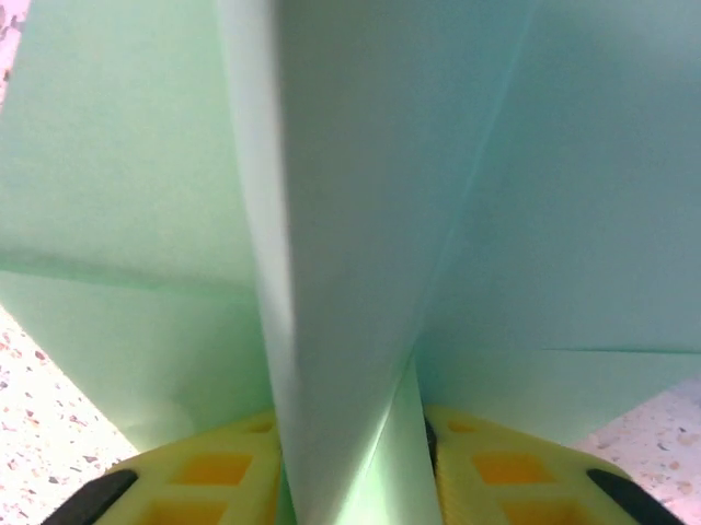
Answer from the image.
- Give the depth of the paper at <362, 219> relative to the camera.
A) 80 centimeters
B) 8 centimeters
C) 37 centimeters
D) 17 centimeters
- B
- Measure point <95, 277> to the paper at <362, 219>, straight line.
A) 11 centimeters
B) 6 centimeters
- B
- Using depth, how far is point <524, 116> from point <597, 310>?
A) 2 centimeters
B) 1 centimeter
C) 7 centimeters
D) 4 centimeters
- D
